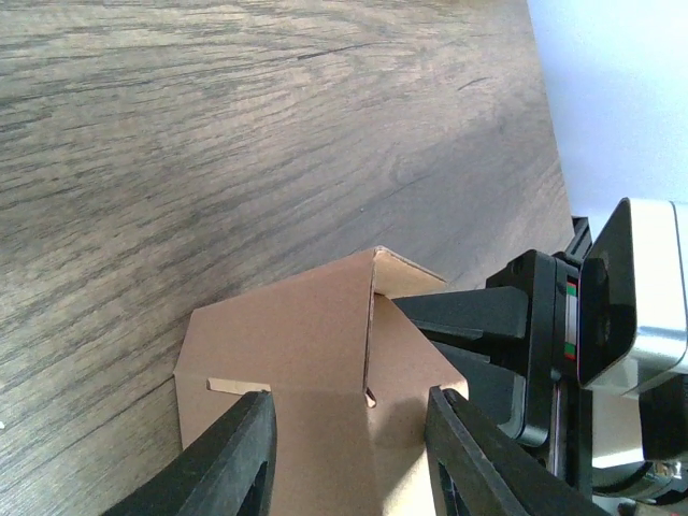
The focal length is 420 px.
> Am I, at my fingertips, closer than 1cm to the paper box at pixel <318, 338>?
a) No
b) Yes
a)
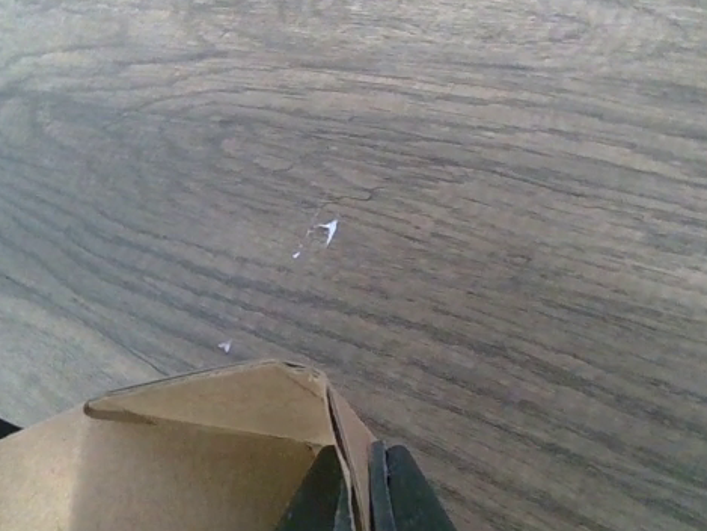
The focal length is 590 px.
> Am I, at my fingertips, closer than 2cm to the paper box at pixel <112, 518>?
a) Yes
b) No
b)
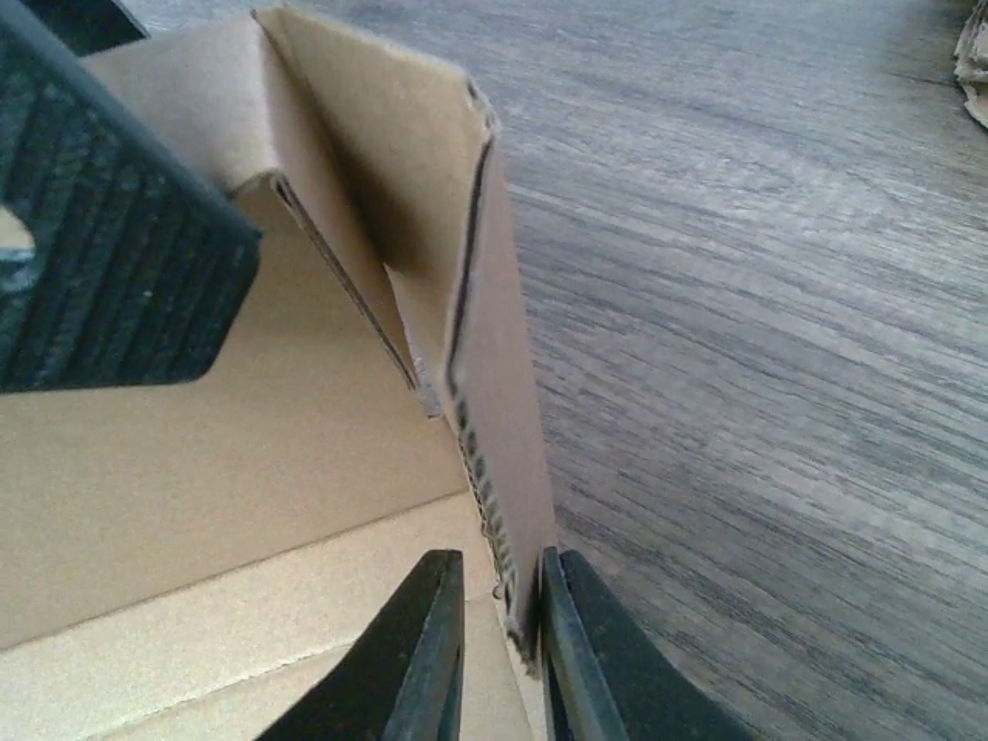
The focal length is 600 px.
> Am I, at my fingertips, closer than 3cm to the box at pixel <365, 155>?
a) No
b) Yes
a)
